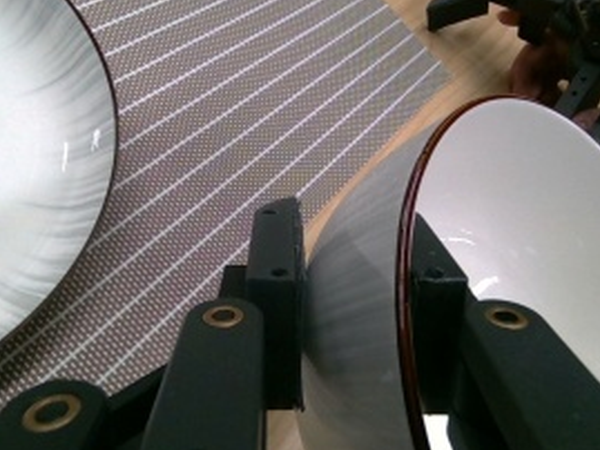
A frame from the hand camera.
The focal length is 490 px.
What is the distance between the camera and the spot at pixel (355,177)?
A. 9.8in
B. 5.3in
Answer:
A.
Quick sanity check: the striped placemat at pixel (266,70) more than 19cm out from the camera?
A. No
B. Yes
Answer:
B.
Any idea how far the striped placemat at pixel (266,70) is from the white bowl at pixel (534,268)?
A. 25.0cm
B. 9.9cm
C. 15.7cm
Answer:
C.
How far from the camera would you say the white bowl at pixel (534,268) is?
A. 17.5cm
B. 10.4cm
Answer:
A.
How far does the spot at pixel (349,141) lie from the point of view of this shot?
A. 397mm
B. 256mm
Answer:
B.
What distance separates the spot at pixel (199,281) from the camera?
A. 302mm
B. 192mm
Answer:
B.
